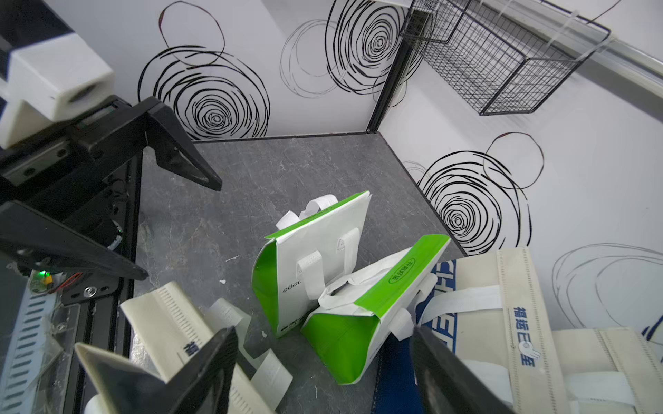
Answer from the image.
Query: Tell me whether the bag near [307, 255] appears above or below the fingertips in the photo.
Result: above
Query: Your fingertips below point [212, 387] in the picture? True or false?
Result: false
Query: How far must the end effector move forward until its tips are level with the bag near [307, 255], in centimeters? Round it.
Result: 13cm
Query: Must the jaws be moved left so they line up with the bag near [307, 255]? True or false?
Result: true
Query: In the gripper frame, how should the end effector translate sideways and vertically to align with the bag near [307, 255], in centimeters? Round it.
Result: left 2cm, down 6cm
